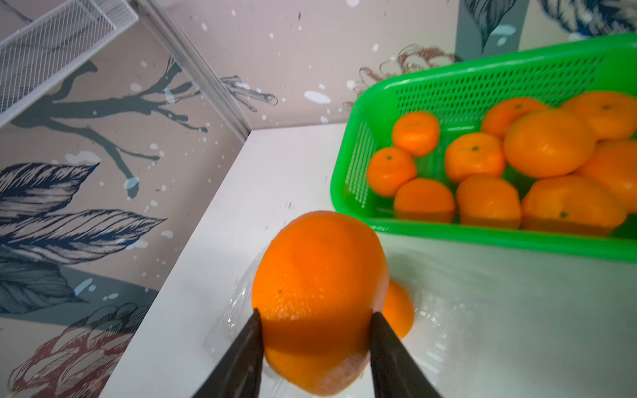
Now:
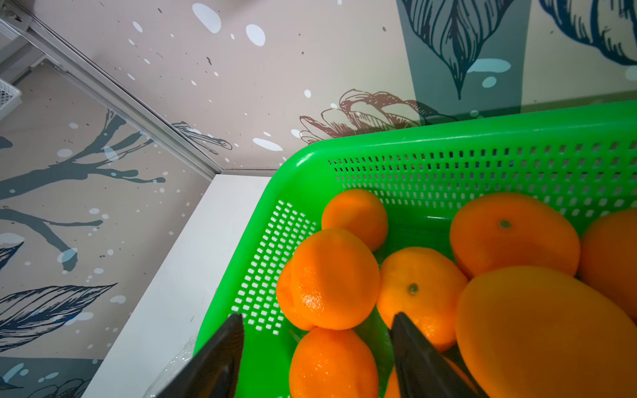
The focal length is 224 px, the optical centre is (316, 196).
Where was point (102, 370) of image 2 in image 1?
[167, 287]
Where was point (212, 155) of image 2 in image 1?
[249, 113]
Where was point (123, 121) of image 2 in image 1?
[180, 69]
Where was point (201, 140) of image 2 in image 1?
[245, 96]
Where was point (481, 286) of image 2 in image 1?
[517, 123]
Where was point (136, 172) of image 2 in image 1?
[187, 118]
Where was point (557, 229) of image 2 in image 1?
[544, 106]
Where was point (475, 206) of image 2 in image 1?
[500, 105]
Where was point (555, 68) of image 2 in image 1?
[537, 33]
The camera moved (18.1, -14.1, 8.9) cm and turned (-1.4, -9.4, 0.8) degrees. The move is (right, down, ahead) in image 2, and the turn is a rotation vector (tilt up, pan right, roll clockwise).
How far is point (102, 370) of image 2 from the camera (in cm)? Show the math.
In image 1: (167, 287)
Lens distortion: small, but non-square pixels can throw off triangulation
Depth ≈ 42.6 cm
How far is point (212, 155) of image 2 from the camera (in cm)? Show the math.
In image 1: (249, 113)
Lens distortion: small
Corrected for the turn = (249, 113) rotated by (1.4, 9.4, -0.8) degrees = (286, 110)
Disparity in x = 286 - 212 = 74 px
Pixels from centre = 286 - 316 = -30 px
Depth = (focal length · move right - pixels from centre · move ahead) / disparity = (224 · 18.1 - (-30) · 8.9) / 74 = (4054.4 - (-267)) / 74 = 4321.4 / 74 = 58.4 cm
